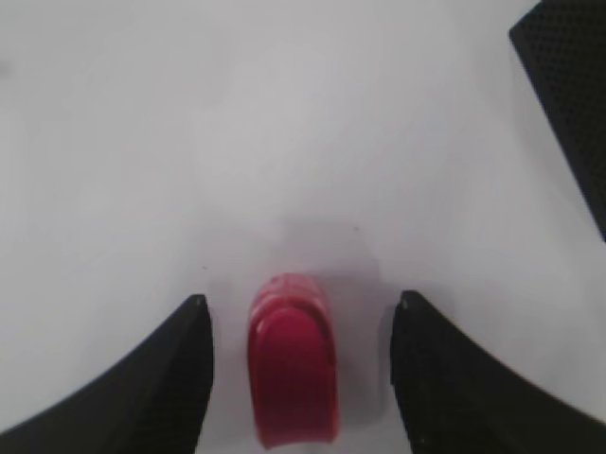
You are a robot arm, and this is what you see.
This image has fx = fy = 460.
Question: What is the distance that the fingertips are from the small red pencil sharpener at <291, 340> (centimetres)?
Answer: 2.1 centimetres, roughly.

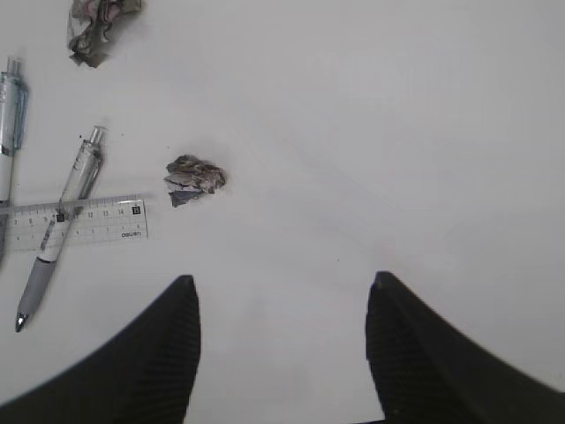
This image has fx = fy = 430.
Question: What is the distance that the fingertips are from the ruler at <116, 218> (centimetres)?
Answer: 19.7 centimetres, roughly.

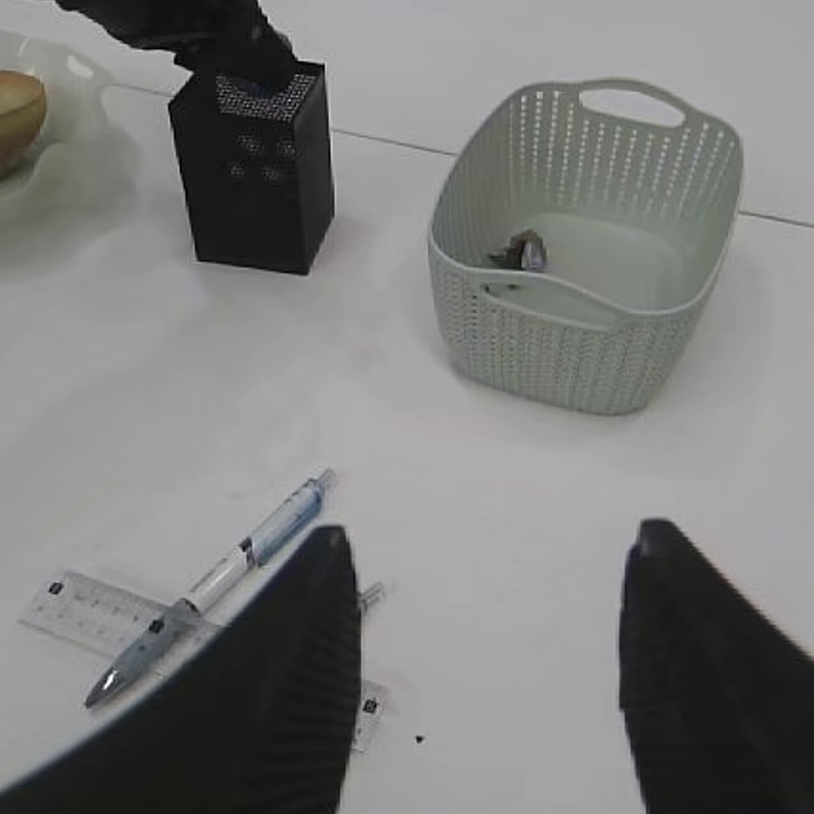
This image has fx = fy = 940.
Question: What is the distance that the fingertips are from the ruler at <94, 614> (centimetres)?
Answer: 34.6 centimetres, roughly.

